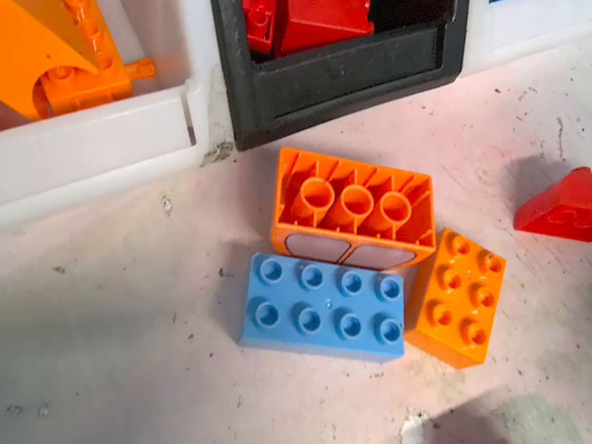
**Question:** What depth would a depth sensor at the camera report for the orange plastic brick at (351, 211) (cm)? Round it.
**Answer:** approximately 17 cm

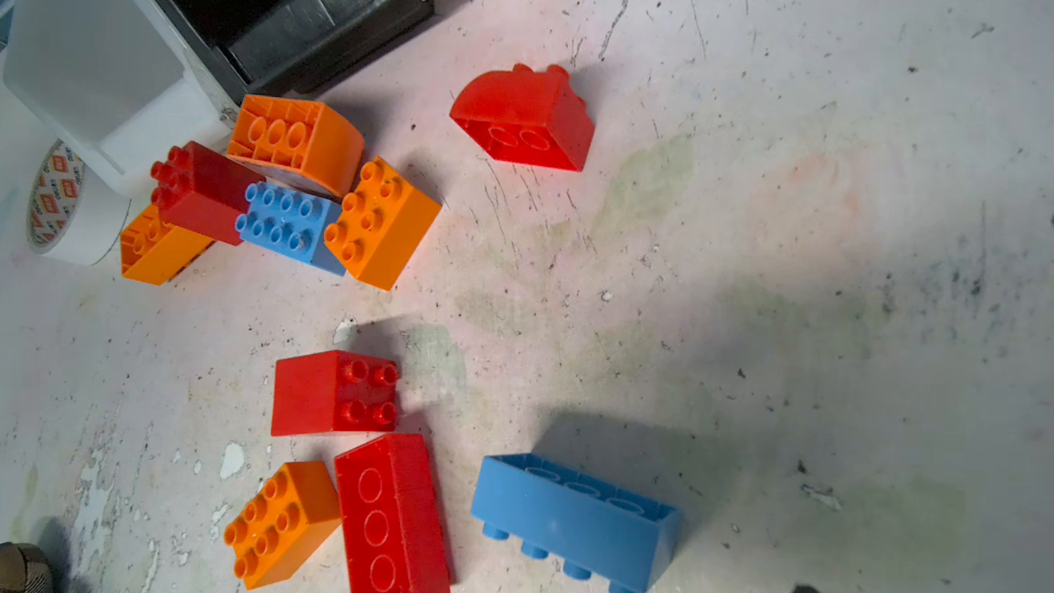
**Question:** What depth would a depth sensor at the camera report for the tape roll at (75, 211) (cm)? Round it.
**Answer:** approximately 32 cm

